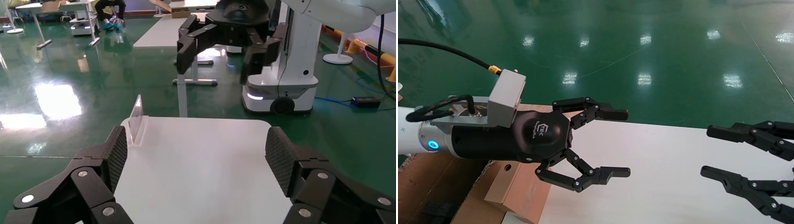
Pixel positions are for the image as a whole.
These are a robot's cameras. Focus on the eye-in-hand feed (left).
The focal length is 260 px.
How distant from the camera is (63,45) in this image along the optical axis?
386.1 centimetres

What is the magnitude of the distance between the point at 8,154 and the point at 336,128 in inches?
94.66

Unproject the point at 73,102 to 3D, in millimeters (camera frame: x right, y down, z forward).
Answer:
(-1208, -93, 2440)

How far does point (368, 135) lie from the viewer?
190.4 cm

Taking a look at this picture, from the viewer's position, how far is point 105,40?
13.511ft

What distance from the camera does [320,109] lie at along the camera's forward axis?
217.6 cm

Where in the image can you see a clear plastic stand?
(135, 120)

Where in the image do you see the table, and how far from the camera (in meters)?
(197, 182), 0.665 meters

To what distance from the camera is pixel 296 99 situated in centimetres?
208.7

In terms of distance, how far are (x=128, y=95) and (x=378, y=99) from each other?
7.391 ft

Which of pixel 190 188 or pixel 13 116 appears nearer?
pixel 190 188

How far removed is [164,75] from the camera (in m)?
3.09

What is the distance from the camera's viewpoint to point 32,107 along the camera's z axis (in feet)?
7.66

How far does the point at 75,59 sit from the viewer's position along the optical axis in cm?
341.0

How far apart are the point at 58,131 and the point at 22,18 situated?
432.2cm

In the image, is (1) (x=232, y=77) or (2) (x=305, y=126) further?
(1) (x=232, y=77)

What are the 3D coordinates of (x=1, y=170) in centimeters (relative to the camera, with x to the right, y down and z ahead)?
(-132.5, 39.1, 163.4)

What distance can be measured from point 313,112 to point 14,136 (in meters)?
2.40

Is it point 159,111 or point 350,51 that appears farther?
point 350,51
